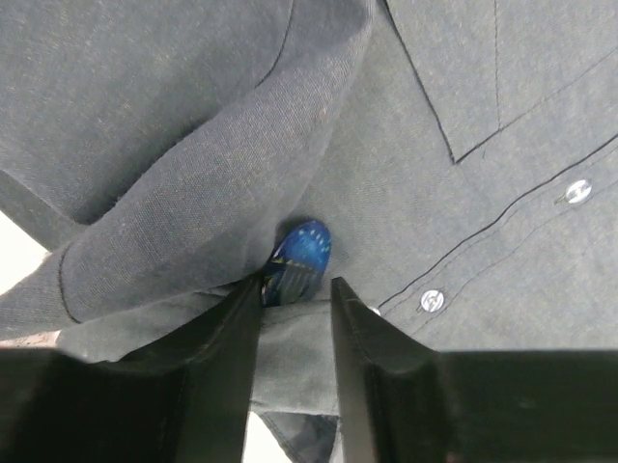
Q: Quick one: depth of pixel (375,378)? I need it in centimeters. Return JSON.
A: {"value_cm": 4.5}
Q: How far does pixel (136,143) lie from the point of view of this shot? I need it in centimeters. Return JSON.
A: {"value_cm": 13.0}
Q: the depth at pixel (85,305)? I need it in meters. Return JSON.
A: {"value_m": 0.109}
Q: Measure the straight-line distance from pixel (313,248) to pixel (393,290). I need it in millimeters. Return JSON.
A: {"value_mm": 57}
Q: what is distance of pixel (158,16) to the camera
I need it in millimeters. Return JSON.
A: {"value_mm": 109}
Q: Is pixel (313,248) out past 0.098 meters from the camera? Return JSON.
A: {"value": true}
